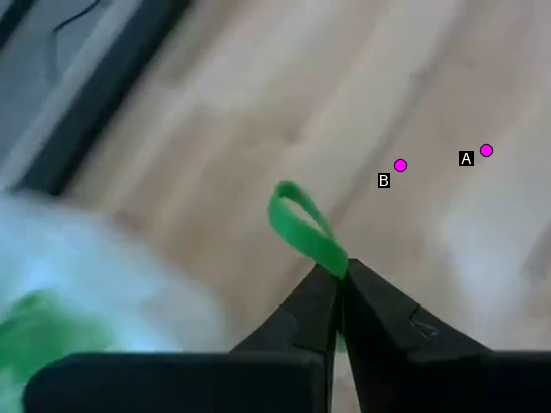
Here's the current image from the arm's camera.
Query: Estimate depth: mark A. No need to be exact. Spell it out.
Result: Seven inches.
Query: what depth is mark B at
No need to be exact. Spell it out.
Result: Eight inches.
